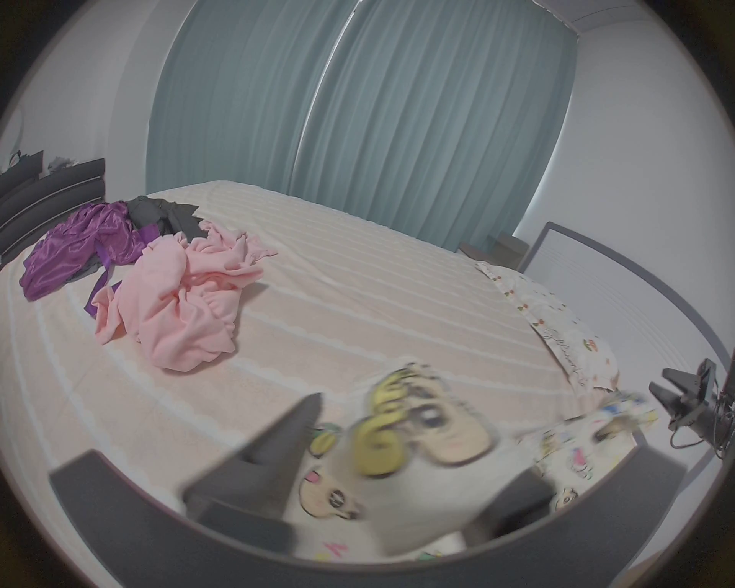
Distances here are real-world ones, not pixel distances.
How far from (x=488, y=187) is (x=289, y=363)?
5.191 feet

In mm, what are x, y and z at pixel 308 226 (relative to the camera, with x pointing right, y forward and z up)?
(-195, 641, 230)

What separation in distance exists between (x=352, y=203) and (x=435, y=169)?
59.6cm

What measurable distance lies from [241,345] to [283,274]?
178 millimetres

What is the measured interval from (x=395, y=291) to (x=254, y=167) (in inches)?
55.93

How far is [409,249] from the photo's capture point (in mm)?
791

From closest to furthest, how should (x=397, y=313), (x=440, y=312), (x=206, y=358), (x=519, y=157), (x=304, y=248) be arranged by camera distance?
(x=206, y=358)
(x=397, y=313)
(x=440, y=312)
(x=304, y=248)
(x=519, y=157)

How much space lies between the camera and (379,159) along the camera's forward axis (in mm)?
1109

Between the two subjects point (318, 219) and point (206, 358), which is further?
point (318, 219)

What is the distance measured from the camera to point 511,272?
76.2cm

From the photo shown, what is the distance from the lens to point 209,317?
0.165 meters

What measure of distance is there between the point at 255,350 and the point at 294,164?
1.341 metres

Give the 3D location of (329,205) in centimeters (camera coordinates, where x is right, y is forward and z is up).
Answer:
(-25.1, 127.9, 60.5)

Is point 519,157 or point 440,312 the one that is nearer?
point 440,312

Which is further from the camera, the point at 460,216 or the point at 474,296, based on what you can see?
the point at 460,216

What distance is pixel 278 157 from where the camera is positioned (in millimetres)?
1098

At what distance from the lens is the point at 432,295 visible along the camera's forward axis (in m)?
0.493

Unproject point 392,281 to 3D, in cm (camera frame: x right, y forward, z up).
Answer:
(6.6, 48.5, 3.1)

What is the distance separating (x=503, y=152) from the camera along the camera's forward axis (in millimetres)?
1000

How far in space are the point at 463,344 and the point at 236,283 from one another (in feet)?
1.322

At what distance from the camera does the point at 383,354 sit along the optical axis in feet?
0.899

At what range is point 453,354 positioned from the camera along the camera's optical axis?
12.62 inches

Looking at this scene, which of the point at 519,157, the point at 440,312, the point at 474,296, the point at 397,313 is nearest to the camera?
the point at 397,313
